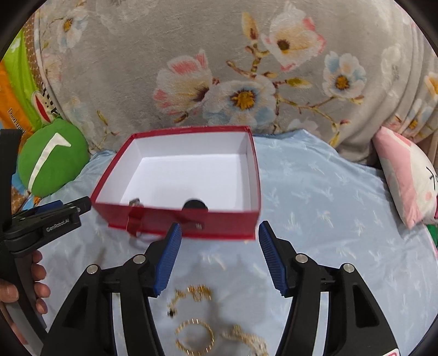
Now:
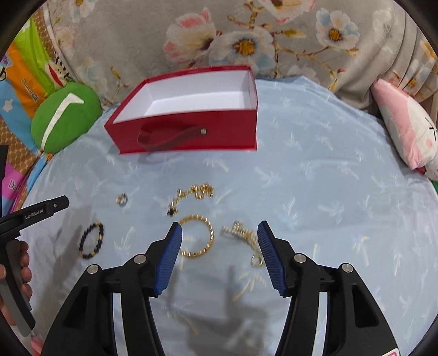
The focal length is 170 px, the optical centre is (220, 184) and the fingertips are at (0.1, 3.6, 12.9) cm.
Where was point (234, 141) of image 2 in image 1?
[231, 232]
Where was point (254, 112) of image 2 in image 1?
[256, 213]
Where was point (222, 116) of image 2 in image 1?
[219, 215]
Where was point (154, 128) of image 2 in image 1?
[144, 215]
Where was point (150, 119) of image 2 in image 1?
[139, 208]
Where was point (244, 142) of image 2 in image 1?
[242, 232]
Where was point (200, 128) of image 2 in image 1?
[196, 223]
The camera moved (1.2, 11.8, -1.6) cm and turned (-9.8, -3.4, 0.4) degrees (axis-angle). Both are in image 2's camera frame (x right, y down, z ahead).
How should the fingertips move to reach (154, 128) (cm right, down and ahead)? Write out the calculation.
In image 1: (144, 215)
Lens distortion: too large to triangulate
Estimated depth ≈ 30.3 cm
Right of the camera ≈ -12.9 cm
Down from the camera ≈ -10.8 cm
Offset = (right, down, depth) - fingertips = (-12.9, -10.8, 30.3) - (0.1, 3.6, 12.9) = (-13.0, -14.4, 17.4) cm
Between the fingers? no
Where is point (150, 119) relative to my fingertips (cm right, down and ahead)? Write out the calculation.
In image 1: (139, 208)
Lens distortion: too large to triangulate
Estimated depth ≈ 28.4 cm
Right of the camera ≈ -13.1 cm
Down from the camera ≈ -12.1 cm
Offset = (right, down, depth) - fingertips = (-13.1, -12.1, 28.4) - (0.1, 3.6, 12.9) = (-13.2, -15.7, 15.5) cm
Between the fingers? no
